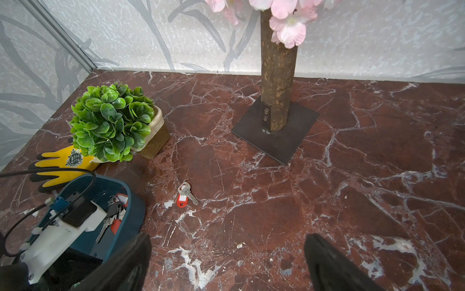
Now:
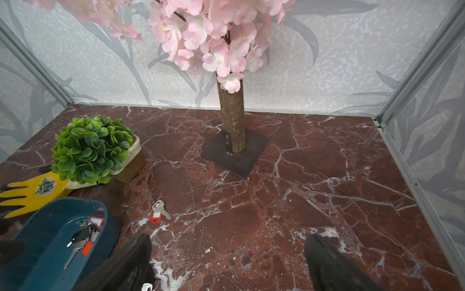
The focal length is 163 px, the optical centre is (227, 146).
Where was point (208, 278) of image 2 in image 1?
[241, 278]
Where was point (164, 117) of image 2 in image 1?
[188, 84]
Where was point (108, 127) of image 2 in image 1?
[126, 98]
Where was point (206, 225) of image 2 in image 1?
[238, 216]
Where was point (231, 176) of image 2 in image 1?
[267, 160]
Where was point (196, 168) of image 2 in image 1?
[225, 147]
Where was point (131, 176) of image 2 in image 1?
[155, 152]
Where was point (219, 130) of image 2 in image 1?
[253, 101]
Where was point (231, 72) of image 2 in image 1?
[296, 9]
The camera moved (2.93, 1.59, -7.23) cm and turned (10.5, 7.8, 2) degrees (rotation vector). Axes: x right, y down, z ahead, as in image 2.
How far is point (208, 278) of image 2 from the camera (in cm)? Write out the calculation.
Same point in image 1: (241, 278)
Lens distortion: small, but non-square pixels can throw off triangulation
Estimated depth ~ 28.7 cm
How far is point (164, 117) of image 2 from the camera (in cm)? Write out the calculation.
Same point in image 1: (188, 84)
Lens distortion: small
With the camera's turn undone = (188, 84) rotated by (-10.5, -7.8, -2) degrees = (165, 116)
Shift in x = 165 - 164 = 1 px, too small to triangulate
Estimated depth ~ 57.3 cm
